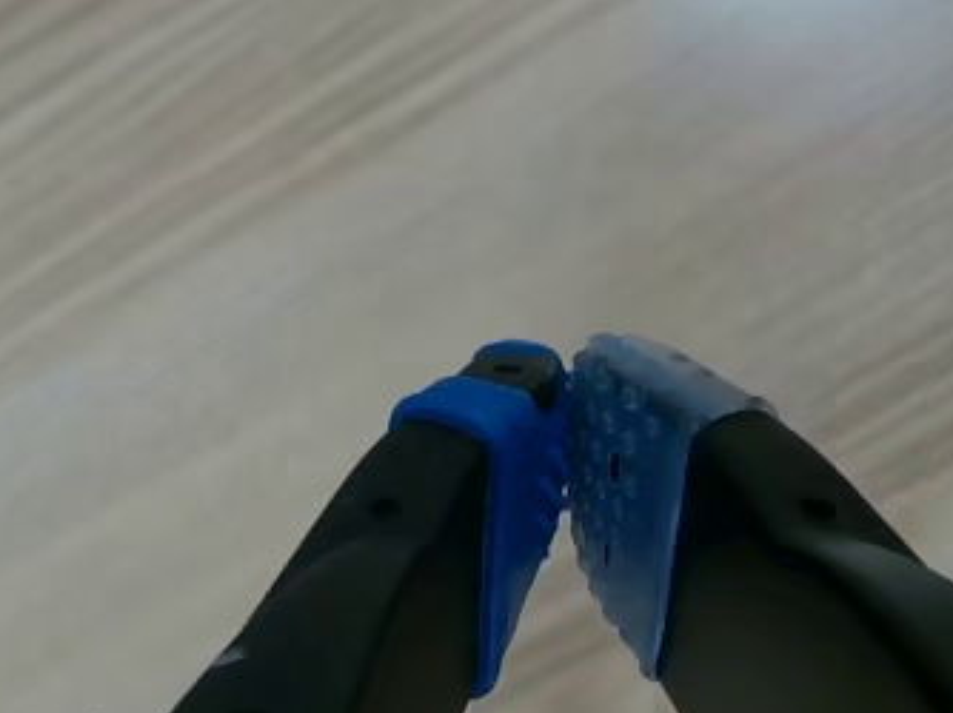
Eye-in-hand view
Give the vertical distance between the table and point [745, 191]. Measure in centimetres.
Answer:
0.0 cm
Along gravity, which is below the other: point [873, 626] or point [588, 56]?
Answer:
point [588, 56]
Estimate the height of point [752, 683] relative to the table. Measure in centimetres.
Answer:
7.3 cm
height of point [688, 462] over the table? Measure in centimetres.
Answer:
6.7 cm
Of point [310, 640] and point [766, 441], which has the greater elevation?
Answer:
point [310, 640]
